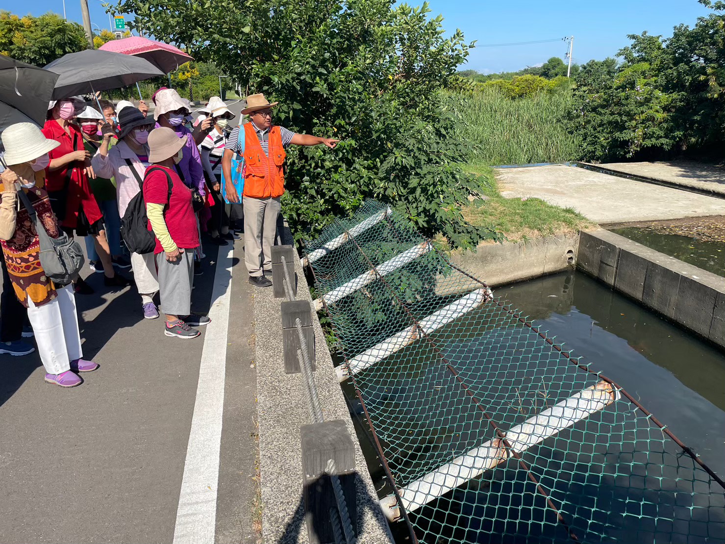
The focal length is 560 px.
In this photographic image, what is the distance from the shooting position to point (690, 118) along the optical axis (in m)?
14.7

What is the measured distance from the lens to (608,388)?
2.94 metres

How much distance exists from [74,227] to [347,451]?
414cm

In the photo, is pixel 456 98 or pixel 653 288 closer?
pixel 653 288

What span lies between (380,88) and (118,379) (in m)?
4.77

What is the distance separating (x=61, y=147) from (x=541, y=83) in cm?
3301

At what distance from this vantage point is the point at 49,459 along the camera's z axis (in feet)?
10.1

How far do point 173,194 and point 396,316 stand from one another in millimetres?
2132

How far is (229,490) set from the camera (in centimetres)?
281

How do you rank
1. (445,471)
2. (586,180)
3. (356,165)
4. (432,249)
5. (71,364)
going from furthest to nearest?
1. (586,180)
2. (356,165)
3. (432,249)
4. (71,364)
5. (445,471)

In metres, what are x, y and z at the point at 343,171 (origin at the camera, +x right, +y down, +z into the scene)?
(-0.20, -1.09, 6.11)

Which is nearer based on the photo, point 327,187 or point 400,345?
point 400,345

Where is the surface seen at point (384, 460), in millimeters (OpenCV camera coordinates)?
(113, 967, 2859)

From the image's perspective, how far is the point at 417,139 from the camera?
614 centimetres

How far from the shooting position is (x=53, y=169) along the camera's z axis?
464cm

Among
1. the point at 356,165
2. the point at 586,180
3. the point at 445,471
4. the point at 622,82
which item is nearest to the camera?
the point at 445,471

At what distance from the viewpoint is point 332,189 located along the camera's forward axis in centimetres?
607

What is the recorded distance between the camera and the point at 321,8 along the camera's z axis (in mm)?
6293

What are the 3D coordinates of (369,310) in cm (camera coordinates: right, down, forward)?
(7, 35, 509)

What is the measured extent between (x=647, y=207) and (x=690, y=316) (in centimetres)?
428

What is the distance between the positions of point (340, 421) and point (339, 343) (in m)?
2.63

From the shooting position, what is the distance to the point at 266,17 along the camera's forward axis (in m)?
6.19

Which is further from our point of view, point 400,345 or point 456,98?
point 456,98
